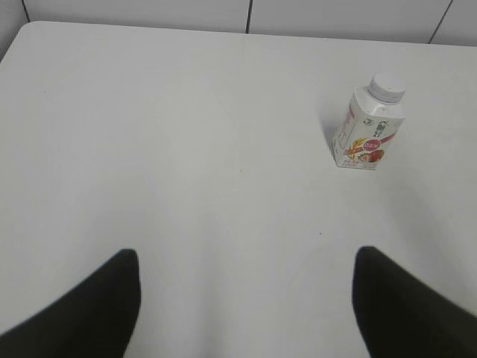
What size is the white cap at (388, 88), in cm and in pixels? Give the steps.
Real span ≈ 3.8 cm
Edges: (372, 80), (403, 96)
Span in pixels = √((403 − 372)² + (96 − 80)²) = 35 px
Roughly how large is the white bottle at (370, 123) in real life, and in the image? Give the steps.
Real span ≈ 12.5 cm
Edges: (351, 167), (392, 75)
Span in pixels = √((392 − 351)² + (167 − 75)²) = 101 px
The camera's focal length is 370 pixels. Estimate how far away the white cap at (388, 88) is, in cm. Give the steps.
Distance from the camera = focal length × real span / span in pixels = 370 × 3.8 / 35 = 40.2 cm
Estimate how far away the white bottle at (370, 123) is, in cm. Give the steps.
Distance from the camera = focal length × real span / span in pixels = 370 × 12.5 / 101 = 45.8 cm
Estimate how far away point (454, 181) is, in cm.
49.1
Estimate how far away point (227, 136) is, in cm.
50.5
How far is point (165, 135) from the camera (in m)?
0.495
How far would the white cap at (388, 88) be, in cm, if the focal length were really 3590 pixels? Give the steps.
Distance from the camera = focal length × real span / span in pixels = 3590 × 3.8 / 35 = 389.8 cm
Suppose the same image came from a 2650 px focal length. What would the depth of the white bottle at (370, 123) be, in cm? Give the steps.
Distance from the camera = focal length × real span / span in pixels = 2650 × 12.5 / 101 = 328.0 cm
